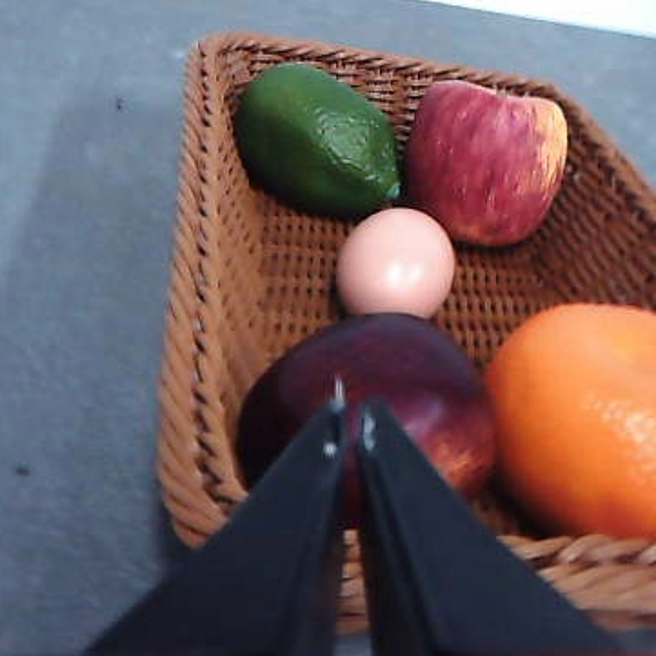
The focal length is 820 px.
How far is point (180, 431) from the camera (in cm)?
18.7
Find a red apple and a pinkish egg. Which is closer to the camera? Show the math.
Red apple: at (484, 162), depth: about 34.2 cm
Pinkish egg: at (395, 262), depth: about 29.2 cm
Depths: 29.2 < 34.2
Answer: pinkish egg
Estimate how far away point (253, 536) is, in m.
0.086
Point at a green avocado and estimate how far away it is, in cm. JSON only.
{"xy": [317, 139], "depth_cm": 34.9}
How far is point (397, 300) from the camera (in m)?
0.287
